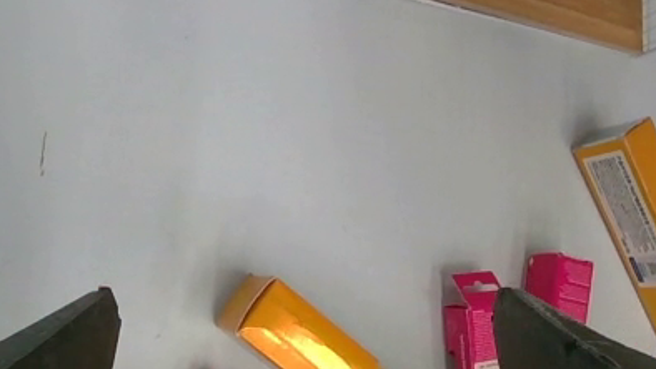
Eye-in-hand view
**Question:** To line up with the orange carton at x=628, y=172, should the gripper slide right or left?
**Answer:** Right.

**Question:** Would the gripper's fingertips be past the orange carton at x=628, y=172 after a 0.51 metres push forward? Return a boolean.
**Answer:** True

